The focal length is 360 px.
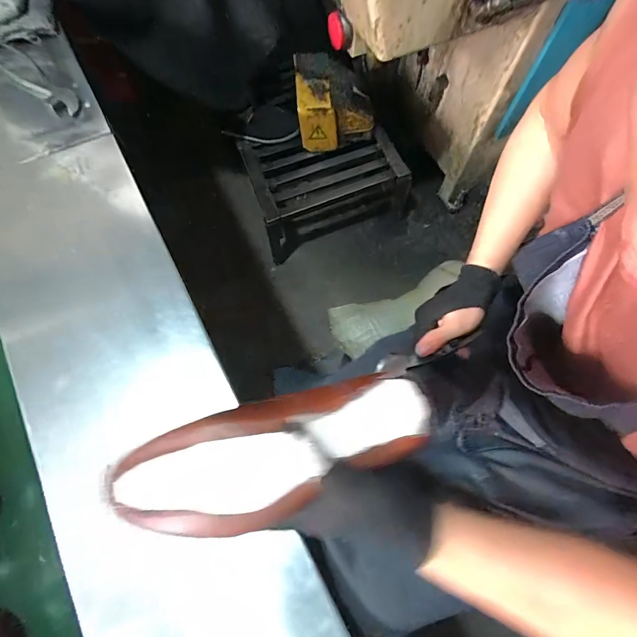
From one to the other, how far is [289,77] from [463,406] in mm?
1160

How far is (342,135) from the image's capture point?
3.616ft

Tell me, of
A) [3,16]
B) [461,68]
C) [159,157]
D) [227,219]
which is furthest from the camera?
[227,219]

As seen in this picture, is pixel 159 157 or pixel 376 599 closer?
pixel 376 599

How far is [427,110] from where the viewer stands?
1170 mm

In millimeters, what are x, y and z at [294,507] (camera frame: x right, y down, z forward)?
(-18, 151, 290)

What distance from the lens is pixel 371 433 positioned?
0.991ft

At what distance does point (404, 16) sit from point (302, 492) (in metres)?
0.77

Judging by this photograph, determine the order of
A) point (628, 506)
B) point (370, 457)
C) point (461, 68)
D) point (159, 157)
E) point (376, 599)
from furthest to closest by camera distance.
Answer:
point (159, 157), point (461, 68), point (628, 506), point (376, 599), point (370, 457)

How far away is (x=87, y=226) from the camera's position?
51.8cm

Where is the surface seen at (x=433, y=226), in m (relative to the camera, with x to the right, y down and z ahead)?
(0.426, -0.336, 1.327)

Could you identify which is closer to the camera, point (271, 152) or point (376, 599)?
point (376, 599)

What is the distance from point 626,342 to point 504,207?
234 millimetres

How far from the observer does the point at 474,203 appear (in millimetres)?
1287

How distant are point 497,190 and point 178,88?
0.94 m

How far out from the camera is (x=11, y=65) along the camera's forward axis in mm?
632

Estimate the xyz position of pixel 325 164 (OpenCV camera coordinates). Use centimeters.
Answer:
(2.5, -46.9, 111.7)

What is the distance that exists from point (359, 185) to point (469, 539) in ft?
3.29

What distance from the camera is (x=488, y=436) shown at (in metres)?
0.50

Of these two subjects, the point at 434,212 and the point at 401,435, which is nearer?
the point at 401,435

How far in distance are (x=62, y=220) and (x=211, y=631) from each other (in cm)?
52.8

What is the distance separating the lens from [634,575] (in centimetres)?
25.6

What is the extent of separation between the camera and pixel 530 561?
0.894 feet
